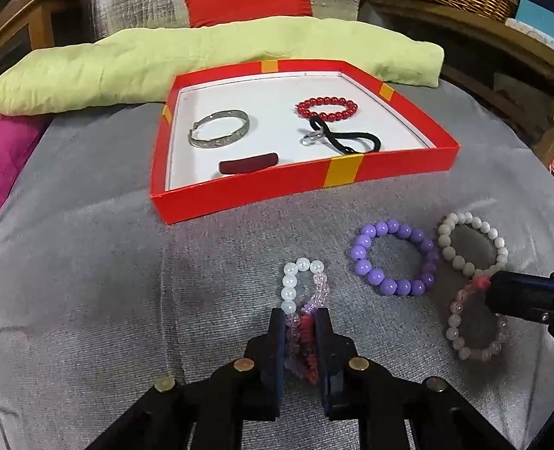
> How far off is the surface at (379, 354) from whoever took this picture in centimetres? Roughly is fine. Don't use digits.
Eleven centimetres.
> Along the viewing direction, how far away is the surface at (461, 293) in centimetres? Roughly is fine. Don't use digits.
Twelve centimetres.
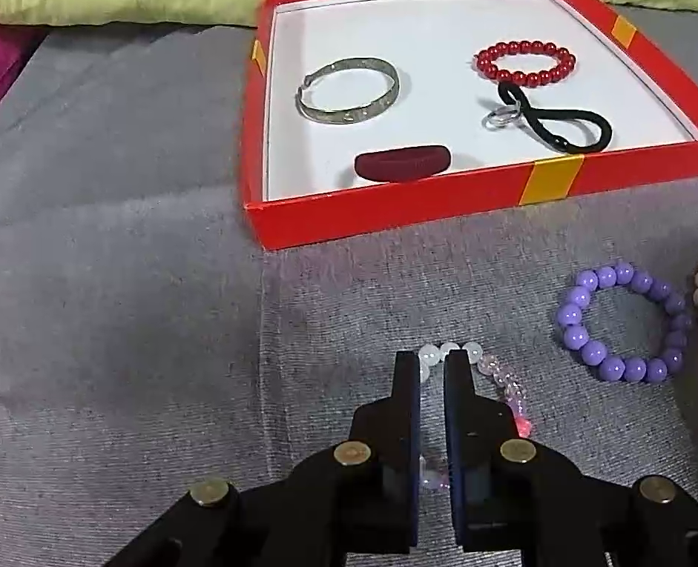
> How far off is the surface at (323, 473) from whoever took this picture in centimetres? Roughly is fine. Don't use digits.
Eight centimetres.
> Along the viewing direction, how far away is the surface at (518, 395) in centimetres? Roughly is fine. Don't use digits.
Fifteen centimetres.
